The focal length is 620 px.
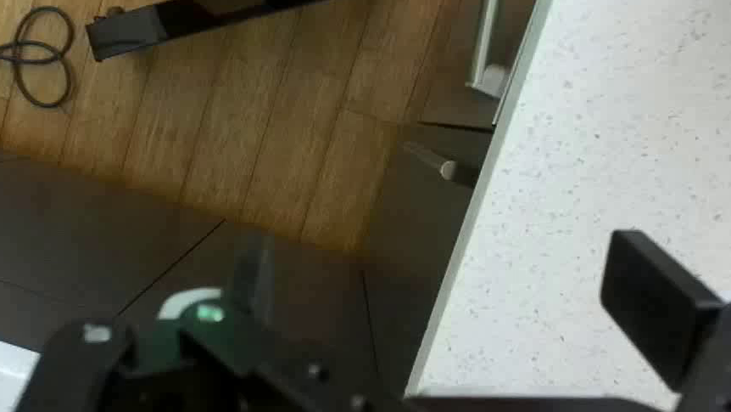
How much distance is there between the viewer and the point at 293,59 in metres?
1.33

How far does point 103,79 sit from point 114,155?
166 millimetres

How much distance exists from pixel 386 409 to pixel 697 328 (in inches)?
2.99

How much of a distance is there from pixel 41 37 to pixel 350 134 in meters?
0.69

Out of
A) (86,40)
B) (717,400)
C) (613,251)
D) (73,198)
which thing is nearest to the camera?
(717,400)

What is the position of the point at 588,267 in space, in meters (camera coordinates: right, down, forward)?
(0.152, 0.042, 0.442)

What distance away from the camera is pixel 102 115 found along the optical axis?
131.1 centimetres

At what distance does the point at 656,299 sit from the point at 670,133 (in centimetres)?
32.6

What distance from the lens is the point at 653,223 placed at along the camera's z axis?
0.44m

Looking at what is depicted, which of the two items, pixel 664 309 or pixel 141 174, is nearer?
pixel 664 309

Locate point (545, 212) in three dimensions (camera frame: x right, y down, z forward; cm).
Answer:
(12.2, 0.4, 43.5)

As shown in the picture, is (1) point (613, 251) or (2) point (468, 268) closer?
(1) point (613, 251)

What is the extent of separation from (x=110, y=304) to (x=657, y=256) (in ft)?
1.98

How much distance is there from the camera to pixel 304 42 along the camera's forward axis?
132.2 cm

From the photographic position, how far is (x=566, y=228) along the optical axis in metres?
0.44

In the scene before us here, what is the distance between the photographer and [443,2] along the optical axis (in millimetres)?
1330

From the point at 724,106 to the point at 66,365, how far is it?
444 millimetres

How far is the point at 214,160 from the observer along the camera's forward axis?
134.1cm

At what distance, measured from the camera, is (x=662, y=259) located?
14.5cm

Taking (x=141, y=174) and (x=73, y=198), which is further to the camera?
(x=141, y=174)

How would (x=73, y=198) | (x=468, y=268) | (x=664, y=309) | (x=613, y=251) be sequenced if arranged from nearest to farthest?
1. (x=664, y=309)
2. (x=613, y=251)
3. (x=468, y=268)
4. (x=73, y=198)

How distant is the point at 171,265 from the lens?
33.74 inches

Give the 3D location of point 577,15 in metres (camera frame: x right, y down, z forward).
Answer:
(0.138, -0.124, 0.415)
